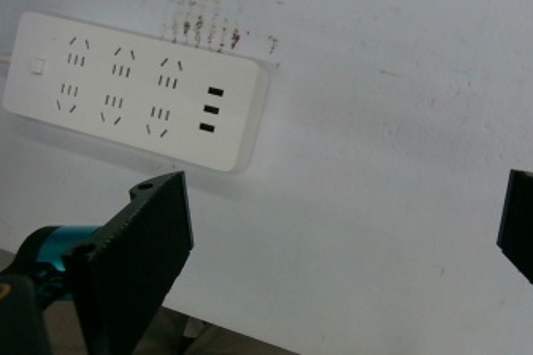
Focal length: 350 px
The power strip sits 0.27 m from the camera.
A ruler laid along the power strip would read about 0.22 m.
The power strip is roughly 0.08 m across.
